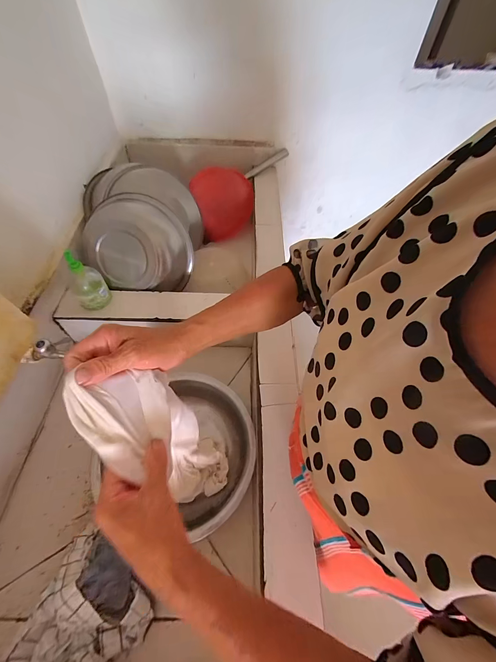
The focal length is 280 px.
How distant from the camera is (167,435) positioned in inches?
12.53

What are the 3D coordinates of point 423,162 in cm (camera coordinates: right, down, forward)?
(83.1, -79.6, 132.6)

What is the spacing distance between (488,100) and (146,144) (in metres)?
1.436

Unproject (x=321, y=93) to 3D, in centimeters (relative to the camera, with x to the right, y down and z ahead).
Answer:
(29.2, -93.9, 110.8)

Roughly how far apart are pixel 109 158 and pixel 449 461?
5.905ft

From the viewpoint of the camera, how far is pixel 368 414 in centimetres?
21.7

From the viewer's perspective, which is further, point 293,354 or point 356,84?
point 356,84

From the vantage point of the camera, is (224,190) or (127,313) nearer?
(127,313)

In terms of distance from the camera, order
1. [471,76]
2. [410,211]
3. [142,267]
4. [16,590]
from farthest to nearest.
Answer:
[471,76], [142,267], [16,590], [410,211]

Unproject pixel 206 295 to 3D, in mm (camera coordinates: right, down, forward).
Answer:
(-123, -104, 822)

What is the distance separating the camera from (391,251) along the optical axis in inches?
9.48

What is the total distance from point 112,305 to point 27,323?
224mm

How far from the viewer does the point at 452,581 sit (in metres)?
0.148

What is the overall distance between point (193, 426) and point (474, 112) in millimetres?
1667

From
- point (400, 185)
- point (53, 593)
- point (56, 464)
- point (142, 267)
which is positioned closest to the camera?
point (53, 593)

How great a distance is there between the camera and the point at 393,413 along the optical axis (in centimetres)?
19.8

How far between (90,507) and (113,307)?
477 mm

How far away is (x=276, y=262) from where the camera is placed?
1.088 m

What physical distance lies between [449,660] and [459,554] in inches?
3.07

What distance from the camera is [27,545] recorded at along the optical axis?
587 mm

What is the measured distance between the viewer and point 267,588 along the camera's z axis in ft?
1.472

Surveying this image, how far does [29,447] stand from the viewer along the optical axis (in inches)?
26.42

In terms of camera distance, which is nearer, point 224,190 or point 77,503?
point 77,503
